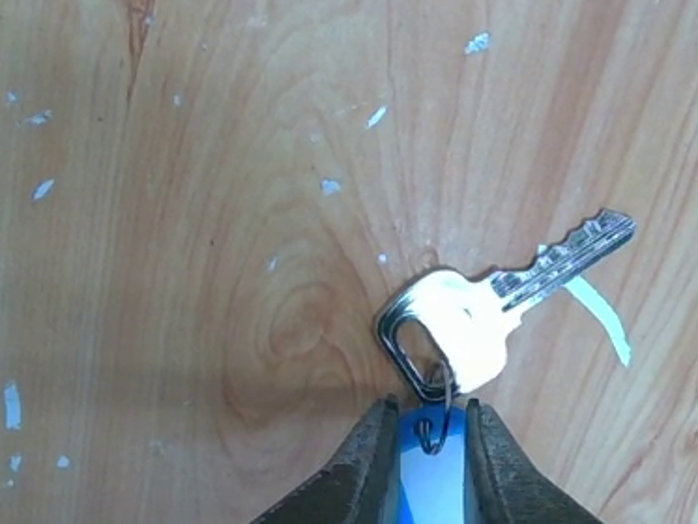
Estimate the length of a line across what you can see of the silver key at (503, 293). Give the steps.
Actual span ≈ 5.1 cm
Endpoints: (400, 368), (617, 212)
Span in the image = √((617 − 400)² + (368 − 212)²) = 267 px
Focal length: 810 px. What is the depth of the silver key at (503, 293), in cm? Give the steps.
Distance = focal length × actual span ÷ span in the image = 810 × 5.1 ÷ 267 = 15.5 cm
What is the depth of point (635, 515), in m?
0.184
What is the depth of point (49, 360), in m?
0.136
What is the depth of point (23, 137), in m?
0.123
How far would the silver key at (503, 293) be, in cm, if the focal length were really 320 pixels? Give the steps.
Distance = focal length × actual span ÷ span in the image = 320 × 5.1 ÷ 267 = 6.1 cm
